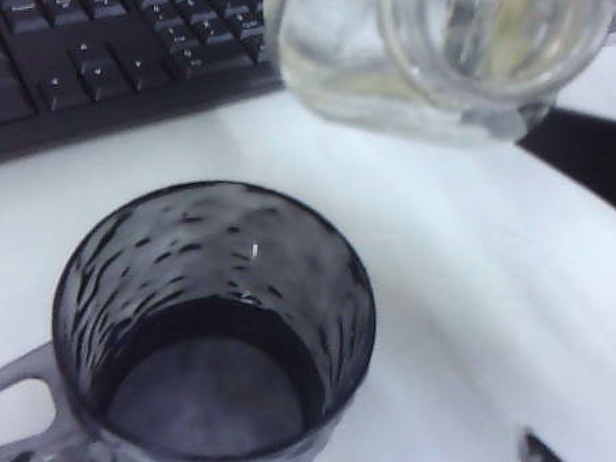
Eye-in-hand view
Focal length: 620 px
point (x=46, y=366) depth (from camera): 15 centimeters.
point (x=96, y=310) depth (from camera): 18 centimeters.
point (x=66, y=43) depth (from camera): 30 centimeters.
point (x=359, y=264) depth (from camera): 16 centimeters.
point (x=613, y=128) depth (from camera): 13 centimeters.
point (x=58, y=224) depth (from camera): 27 centimeters.
